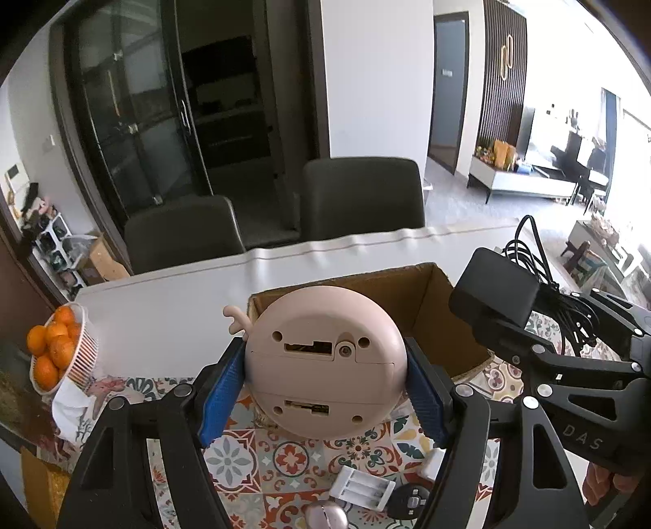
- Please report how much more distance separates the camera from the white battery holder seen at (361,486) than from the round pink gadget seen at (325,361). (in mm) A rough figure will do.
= 144
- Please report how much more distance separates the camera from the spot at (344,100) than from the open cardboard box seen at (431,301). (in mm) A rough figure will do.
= 706
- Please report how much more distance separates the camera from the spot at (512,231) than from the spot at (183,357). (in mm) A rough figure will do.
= 201
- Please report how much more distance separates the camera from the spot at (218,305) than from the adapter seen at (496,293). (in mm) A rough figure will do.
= 351
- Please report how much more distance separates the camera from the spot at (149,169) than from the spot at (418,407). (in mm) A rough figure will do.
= 1072
